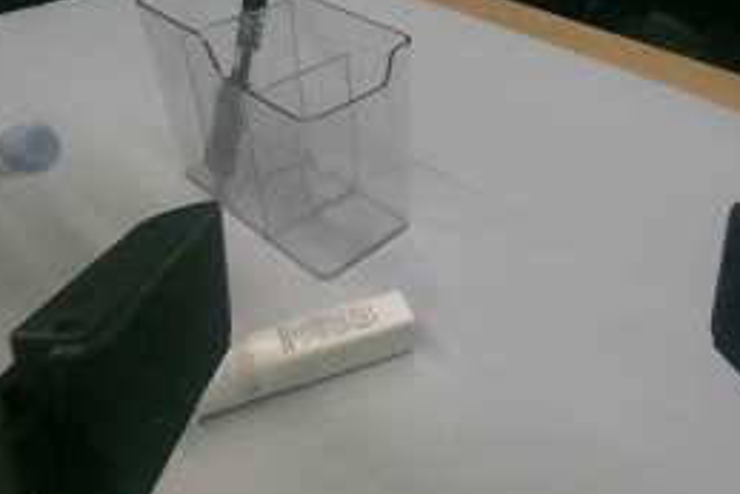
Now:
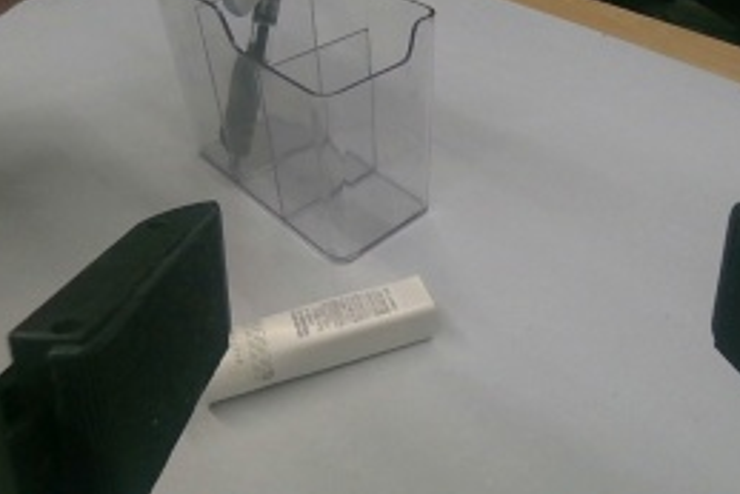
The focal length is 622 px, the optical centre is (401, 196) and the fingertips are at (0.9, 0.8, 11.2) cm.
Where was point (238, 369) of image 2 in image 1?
[226, 384]
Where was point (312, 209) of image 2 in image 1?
[296, 228]
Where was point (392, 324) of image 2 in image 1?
[374, 337]
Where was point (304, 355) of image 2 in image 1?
[289, 369]
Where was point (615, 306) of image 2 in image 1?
[591, 317]
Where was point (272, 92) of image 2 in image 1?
[256, 116]
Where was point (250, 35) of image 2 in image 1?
[233, 62]
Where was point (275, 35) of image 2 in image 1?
[258, 61]
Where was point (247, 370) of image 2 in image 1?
[234, 384]
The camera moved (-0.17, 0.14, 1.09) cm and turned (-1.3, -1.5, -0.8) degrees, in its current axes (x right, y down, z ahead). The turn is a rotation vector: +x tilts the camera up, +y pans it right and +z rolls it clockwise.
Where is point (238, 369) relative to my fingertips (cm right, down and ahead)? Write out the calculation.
In image 1: (226, 384)
Lens distortion: small
Corrected for the turn = (226, 384) rotated by (1.3, 1.5, 0.8) degrees = (242, 365)
Shift in x = 242 − 238 = 4 px, too small to triangulate
Depth ≈ 21.2 cm
Right of the camera = (x − centre x) × depth / focal length = (238 − 401) × 21.2 / 622 = -5.6 cm
Down from the camera = (y − centre y) × depth / focal length = (369 − 196) × 21.2 / 622 = 5.9 cm
Offset = (right, down, depth) − fingertips = (-5.6, 5.9, 21.2) − (0.9, 0.8, 11.2) = (-6.5, 5.1, 10.0) cm
Between the fingers? no
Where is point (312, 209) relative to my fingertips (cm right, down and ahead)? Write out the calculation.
In image 1: (296, 228)
Lens distortion: small
Corrected for the turn = (296, 228) rotated by (1.3, 1.5, 0.8) degrees = (312, 212)
Shift in y = 212 − 209 = 3 px, too small to triangulate
Depth ≈ 26.8 cm
Right of the camera = (x − centre x) × depth / focal length = (312 − 401) × 26.8 / 622 = -3.8 cm
Down from the camera = (y − centre y) × depth / focal length = (209 − 196) × 26.8 / 622 = 0.6 cm
Offset = (right, down, depth) − fingertips = (-3.8, 0.6, 26.8) − (0.9, 0.8, 11.2) = (-4.7, -0.2, 15.6) cm
Between the fingers? no
